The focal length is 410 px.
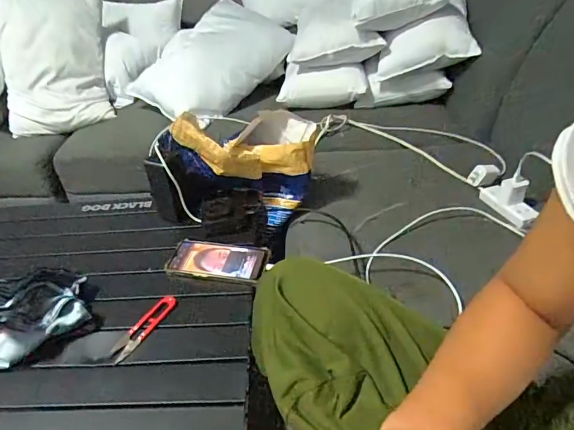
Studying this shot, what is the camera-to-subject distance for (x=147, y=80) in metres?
1.301

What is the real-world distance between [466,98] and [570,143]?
3.139 ft

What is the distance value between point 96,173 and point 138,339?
91.8cm

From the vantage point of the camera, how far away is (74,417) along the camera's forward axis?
481mm

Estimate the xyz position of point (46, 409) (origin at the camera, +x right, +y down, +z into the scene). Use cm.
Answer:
(-29.9, 24.2, 49.1)

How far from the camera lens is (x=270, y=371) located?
457 millimetres

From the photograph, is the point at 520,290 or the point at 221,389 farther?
the point at 221,389

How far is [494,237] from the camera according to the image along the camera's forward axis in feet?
2.525

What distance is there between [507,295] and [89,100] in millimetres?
1363

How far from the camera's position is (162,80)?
1.309 metres

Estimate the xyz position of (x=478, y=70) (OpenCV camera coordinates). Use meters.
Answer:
(0.492, -0.375, 1.105)

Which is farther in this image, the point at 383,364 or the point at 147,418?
the point at 147,418

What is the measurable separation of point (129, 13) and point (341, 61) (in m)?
0.821

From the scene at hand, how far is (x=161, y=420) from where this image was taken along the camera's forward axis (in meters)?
0.481

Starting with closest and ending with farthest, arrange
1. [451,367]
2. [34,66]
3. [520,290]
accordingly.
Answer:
[451,367], [520,290], [34,66]

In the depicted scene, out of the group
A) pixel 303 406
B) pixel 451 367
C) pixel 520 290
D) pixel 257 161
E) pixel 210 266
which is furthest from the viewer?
pixel 257 161

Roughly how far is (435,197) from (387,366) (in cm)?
52.5

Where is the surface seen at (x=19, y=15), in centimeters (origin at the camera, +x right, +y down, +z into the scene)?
(-79.6, -59.3, 116.6)

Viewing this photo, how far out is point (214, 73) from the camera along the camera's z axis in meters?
1.348

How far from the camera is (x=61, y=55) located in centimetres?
126.2

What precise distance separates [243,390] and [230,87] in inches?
42.37

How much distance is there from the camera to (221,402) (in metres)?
0.497
